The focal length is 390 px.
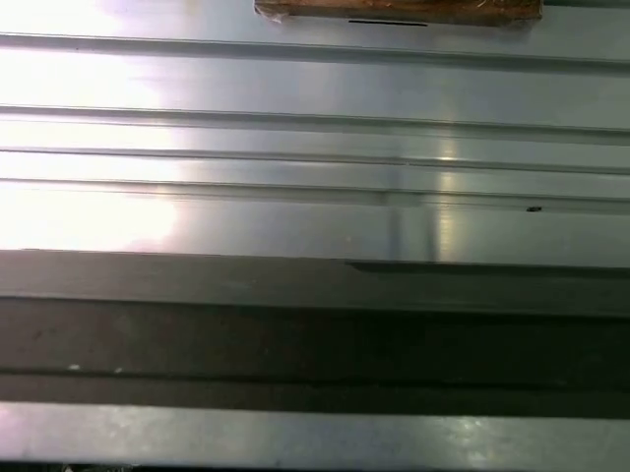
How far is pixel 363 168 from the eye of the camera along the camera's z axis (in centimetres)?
21.9

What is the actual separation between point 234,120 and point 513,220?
0.168 meters

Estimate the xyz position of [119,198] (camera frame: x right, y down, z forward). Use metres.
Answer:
(-0.108, -0.024, 0.218)

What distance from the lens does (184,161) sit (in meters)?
0.218

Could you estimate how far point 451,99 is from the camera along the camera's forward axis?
0.219 meters

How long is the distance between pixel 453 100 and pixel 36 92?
0.233 metres

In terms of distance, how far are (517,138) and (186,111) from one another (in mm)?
187

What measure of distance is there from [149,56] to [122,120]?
0.039 m

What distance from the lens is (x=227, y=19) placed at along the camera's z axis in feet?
0.710

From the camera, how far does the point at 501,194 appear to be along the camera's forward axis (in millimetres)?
221

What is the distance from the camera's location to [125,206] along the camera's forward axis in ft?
0.714

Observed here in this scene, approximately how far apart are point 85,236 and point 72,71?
0.303 feet

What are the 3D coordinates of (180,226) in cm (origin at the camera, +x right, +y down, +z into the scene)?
(-7.4, -0.8, 21.9)

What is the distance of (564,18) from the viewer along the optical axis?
219mm

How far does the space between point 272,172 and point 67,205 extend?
4.57 inches

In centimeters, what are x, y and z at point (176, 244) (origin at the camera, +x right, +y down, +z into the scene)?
(-7.6, 0.2, 21.9)

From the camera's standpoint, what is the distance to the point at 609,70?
0.724 ft

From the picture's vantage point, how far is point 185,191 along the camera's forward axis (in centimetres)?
21.9
